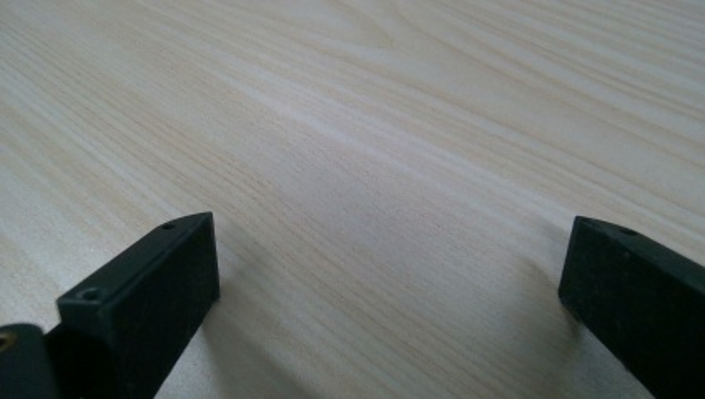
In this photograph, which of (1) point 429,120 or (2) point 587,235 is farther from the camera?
(1) point 429,120

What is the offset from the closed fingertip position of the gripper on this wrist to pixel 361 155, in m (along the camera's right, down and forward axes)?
(-0.006, -0.021, 0.005)

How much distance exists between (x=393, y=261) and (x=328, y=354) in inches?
1.18

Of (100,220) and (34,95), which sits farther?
(34,95)

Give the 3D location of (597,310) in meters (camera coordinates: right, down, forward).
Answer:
(0.052, 0.024, 0.076)

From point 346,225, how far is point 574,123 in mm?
86

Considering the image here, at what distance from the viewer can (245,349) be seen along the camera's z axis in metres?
0.092

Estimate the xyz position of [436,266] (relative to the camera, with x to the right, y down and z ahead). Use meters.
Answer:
(0.024, 0.019, 0.101)

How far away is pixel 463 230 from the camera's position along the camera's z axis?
106mm

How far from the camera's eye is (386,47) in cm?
14.0

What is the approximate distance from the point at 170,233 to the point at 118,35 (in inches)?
4.72

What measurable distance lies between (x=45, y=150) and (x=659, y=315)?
0.168 m

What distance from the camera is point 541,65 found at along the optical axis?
136 mm

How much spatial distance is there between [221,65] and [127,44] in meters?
0.041

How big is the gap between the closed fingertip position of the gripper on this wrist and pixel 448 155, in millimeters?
31

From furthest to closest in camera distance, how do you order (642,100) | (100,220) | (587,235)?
(642,100) > (100,220) > (587,235)

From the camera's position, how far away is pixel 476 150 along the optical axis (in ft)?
0.389

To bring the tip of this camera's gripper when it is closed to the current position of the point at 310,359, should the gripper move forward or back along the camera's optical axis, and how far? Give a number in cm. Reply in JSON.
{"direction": "back", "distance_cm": 2.1}

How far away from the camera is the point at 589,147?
0.119m

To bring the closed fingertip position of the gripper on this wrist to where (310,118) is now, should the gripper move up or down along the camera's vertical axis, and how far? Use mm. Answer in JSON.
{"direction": "up", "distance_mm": 34}

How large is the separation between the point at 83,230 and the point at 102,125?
3.9 centimetres

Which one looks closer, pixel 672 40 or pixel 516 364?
pixel 516 364

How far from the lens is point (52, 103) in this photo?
0.126 metres

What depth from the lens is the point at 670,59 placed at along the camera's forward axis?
0.137 m

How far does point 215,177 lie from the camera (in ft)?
0.374

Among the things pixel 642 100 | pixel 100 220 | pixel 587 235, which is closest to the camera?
pixel 587 235

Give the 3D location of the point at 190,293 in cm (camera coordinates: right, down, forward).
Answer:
(-3.0, 1.7, 6.6)
